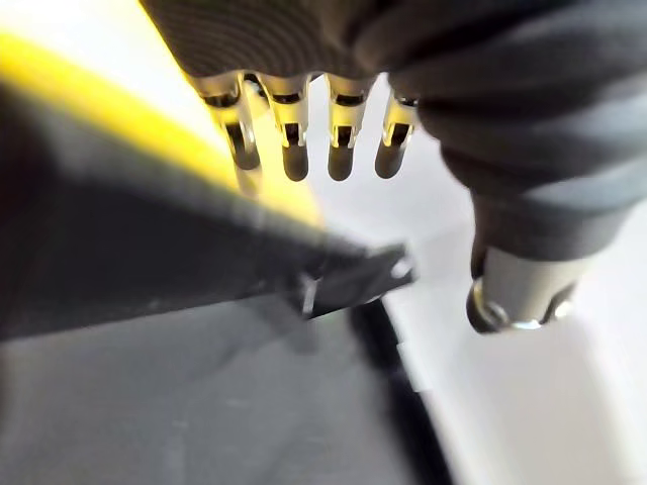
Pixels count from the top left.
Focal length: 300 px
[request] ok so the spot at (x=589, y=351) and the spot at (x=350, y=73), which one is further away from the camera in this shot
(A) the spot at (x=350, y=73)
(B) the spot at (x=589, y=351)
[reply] (B)
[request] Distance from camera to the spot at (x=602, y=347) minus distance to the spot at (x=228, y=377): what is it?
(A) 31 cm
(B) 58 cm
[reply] (A)
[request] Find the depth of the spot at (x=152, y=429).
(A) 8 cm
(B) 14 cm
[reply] (A)
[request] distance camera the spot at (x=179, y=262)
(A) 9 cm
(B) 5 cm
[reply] (A)
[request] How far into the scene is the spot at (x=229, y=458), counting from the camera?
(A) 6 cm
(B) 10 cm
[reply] (B)
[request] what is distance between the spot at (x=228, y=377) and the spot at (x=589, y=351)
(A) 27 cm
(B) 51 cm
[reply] (B)
